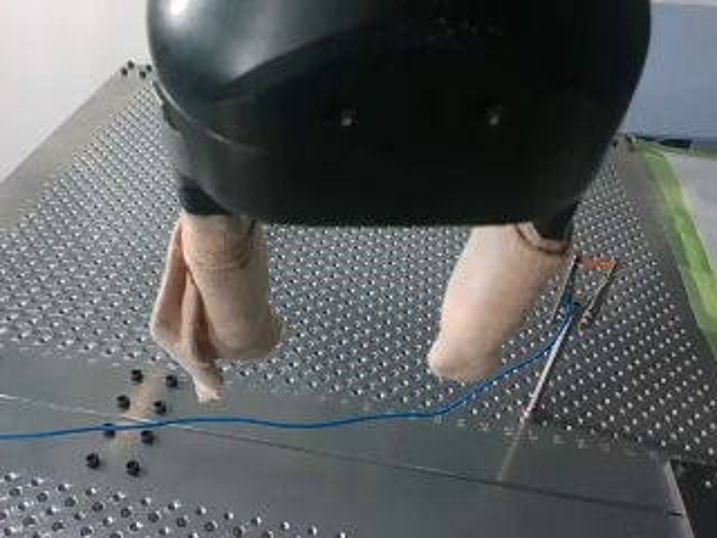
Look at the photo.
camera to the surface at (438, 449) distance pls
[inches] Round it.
about 22 inches

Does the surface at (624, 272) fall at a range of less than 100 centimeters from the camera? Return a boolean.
true

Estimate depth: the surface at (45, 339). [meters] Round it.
about 0.59 meters

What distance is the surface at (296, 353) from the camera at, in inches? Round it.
about 24 inches

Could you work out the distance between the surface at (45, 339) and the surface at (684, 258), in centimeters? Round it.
about 71 centimeters

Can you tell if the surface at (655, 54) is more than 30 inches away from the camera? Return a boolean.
true

